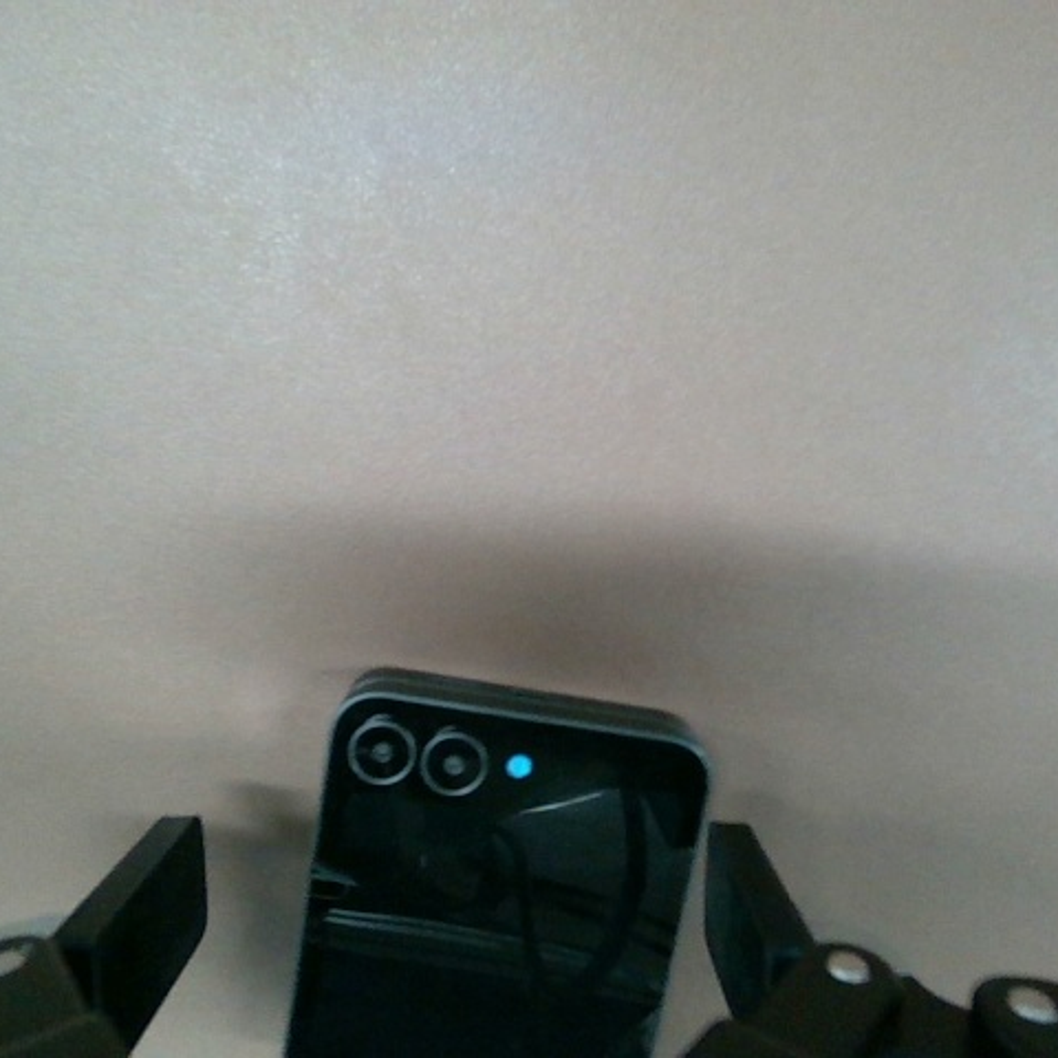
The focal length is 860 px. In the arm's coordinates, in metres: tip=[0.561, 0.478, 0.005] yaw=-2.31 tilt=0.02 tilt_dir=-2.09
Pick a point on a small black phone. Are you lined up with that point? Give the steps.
Small black phone: pixel (501, 880)
Going straight down, the gripper lands at: (462, 842)
Error right in the image ~ 0.008 m
Error up in the image ~ -0.003 m
Image right, in the arm's axes = (cos(yaw), sin(yaw)) = (cos(-2.31), sin(-2.31)) = (-0.674, -0.739)
Image up, in the arm's axes = (-sin(yaw), cos(yaw)) = (0.739, -0.674)
Move = error right * image right + error up * image up = 0.008 * (-0.674, -0.739) + (-0.003) * (0.739, -0.674) = (-0.008, -0.004) m
Goal = tip + move = (0.561, 0.478) + (-0.008, -0.004) = (0.553, 0.474) m
Distance to move = sqrt((-0.008)**2 + (-0.004)**2) = 0.009 m
Lined up (within 0.02 m)? 0.009 < 0.02, so yes
